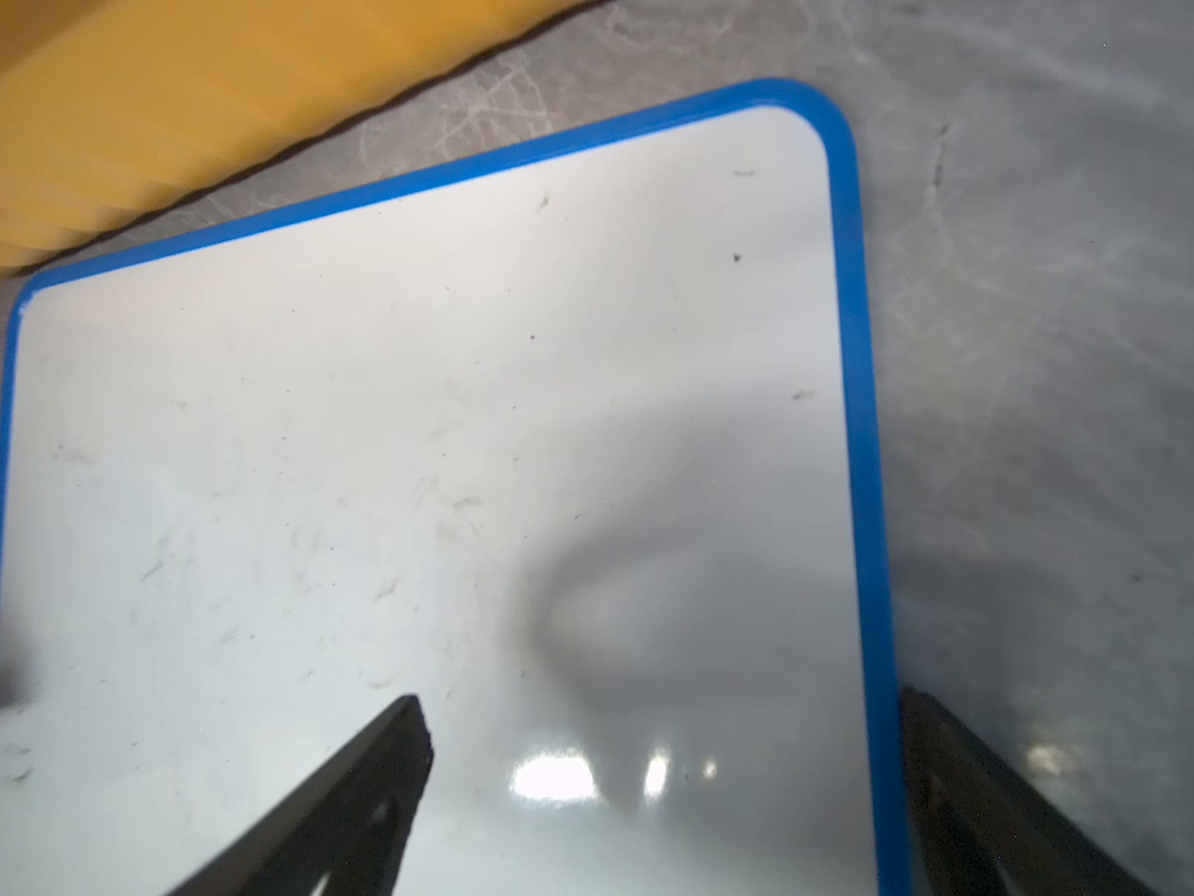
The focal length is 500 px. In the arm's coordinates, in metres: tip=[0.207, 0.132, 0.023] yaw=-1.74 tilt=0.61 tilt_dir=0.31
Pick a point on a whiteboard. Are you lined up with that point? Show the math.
Whiteboard: at (445, 434)
Spot straight below the gripper: (692, 688)
Offset right in the picture ≈ -0.067 m
Offset up in the picture ≈ 0.054 m
Picture right, in the arm's axes = (cos(yaw), sin(yaw)) = (cos(-1.74), sin(-1.74)) = (-0.168, -0.986)
Picture up, in the arm's axes = (-sin(yaw), cos(yaw)) = (0.986, -0.168)
Move = offset right × picture right + offset up × picture up = -0.067 × (-0.168, -0.986) + 0.054 × (0.986, -0.168) = (0.065, 0.057) m
New position = tip + move = (0.207, 0.132) + (0.065, 0.057) = (0.272, 0.189) m
Length of the move = √(0.065² + 0.057²) = 0.086 m
Lined up (within 0.02 m)? 0.086 ≥ 0.02, so no
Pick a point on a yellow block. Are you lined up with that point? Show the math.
Yellow block: at (122, 101)
Spot straight below the gripper: (692, 688)
Offset right in the picture ≈ -0.143 m
Offset up in the picture ≈ 0.135 m
Picture right, in the arm's axes = (cos(yaw), sin(yaw)) = (cos(-1.74), sin(-1.74)) = (-0.168, -0.986)
Picture up, in the arm's axes = (-sin(yaw), cos(yaw)) = (0.986, -0.168)
Move = offset right × picture right + offset up × picture up = -0.143 × (-0.168, -0.986) + 0.135 × (0.986, -0.168) = (0.157, 0.118) m
New position = tip + move = (0.207, 0.132) + (0.157, 0.118) = (0.364, 0.250) m
Length of the move = √(0.157² + 0.118²) = 0.196 m
Lined up (within 0.02 m)? 0.196 ≥ 0.02, so no
